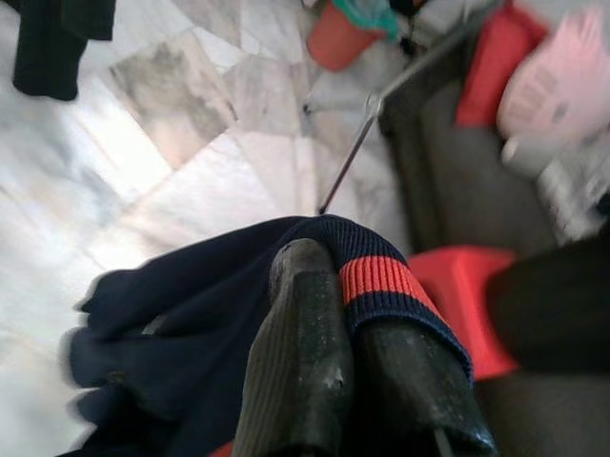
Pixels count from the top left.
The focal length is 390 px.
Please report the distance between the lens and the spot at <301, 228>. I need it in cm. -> 10.2
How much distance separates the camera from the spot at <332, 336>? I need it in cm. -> 5.9
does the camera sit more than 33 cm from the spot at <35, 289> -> yes
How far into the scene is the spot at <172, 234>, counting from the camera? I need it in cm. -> 91.7
